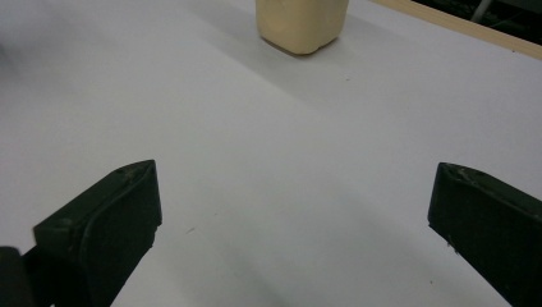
What margin of depth does the cup at (x=301, y=21) have over pixel (x=517, y=233)?
0.205 m
What distance is pixel (x=21, y=173) from the camera at?
0.213 m
Tell me the distance from the viewpoint to pixel (x=265, y=22).
0.303 m
From where this photo was taken, how far away is pixel (x=229, y=149)?
0.228 m
I need the actual distance from the cup at (x=301, y=21) to pixel (x=229, y=149), not the on-screen one.
0.146 m
From this vantage point, how far off is pixel (x=306, y=106)?
0.259 m
checking depth order, pixel (x=248, y=58) or pixel (x=212, y=188) nearer the camera?
pixel (x=212, y=188)
Estimate the true distance between pixel (x=248, y=58) and pixel (x=212, y=188).
0.167 m
